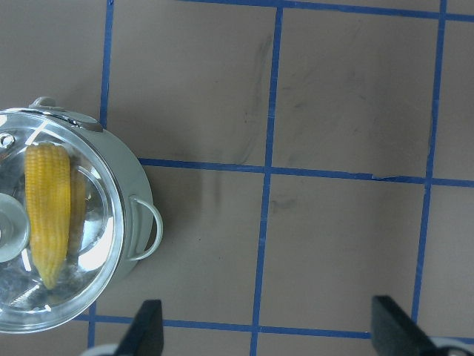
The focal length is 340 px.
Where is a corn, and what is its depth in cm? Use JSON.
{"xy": [45, 207], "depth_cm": 39.6}
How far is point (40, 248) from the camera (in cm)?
39.2
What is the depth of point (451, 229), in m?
0.506
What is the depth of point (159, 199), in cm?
50.0
